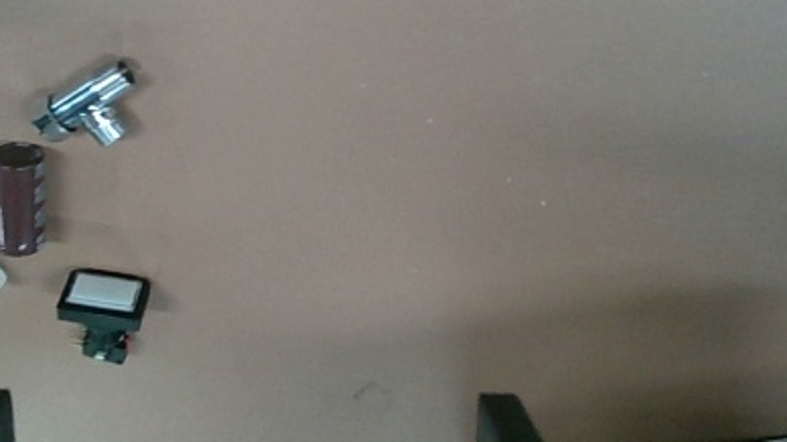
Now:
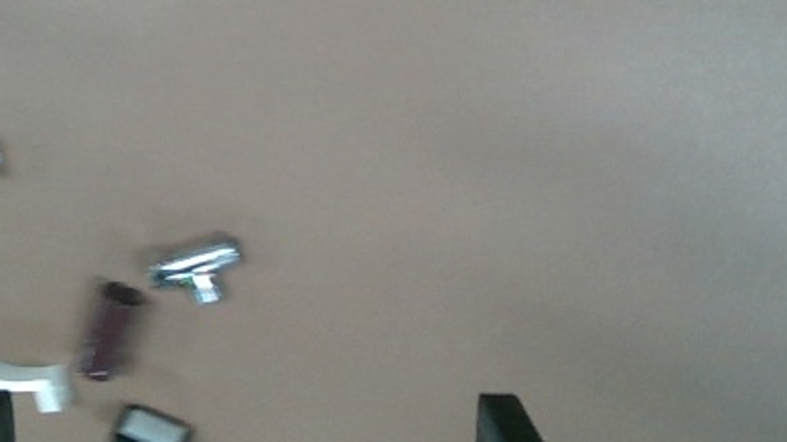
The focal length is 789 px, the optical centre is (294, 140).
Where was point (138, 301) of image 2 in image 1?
[40, 157]
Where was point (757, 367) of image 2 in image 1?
[781, 71]
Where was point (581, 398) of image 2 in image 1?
[574, 153]
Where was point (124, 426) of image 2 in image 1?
[72, 294]
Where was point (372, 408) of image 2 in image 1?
[337, 216]
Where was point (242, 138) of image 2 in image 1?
out of view
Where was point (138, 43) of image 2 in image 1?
out of view
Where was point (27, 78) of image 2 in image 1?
out of view
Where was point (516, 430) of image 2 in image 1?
on the gripper
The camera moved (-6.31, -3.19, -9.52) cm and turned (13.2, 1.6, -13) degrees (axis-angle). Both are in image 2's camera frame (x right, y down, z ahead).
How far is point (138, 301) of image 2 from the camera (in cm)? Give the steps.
Match in image 1: (40, 157)
Lens distortion: small
Without the rotation = (40, 157) rotated by (-13.2, -1.6, 13) degrees = (-9, 279)
Parallax in x = -9 − 138 = -147 px
Pixels from centre = -9 − 294 = -303 px
Depth = (focal length × move right − pixels from centre × move ahead) / parallax = (789 × (-6.31) − (-303) × (-9.52)) / (-147) = (-4978.59 − 2884.56) / (-147) = -7863.15 / (-147) = 53.5 cm
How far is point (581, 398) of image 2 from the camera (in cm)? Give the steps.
Match in image 1: (574, 153)
Lens distortion: small
Without the rotation = (574, 153) rotated by (-13.2, -1.6, 13) degrees = (529, 400)
Parallax in x = 529 − 581 = -52 px
Pixels from centre = 529 − 294 = 235 px
Depth = (focal length × move right − pixels from centre × move ahead) / parallax = (789 × (-6.31) − 235 × (-9.52)) / (-52) = (-4978.59 − (-2237.2)) / (-52) = -2741.39 / (-52) = 52.7 cm
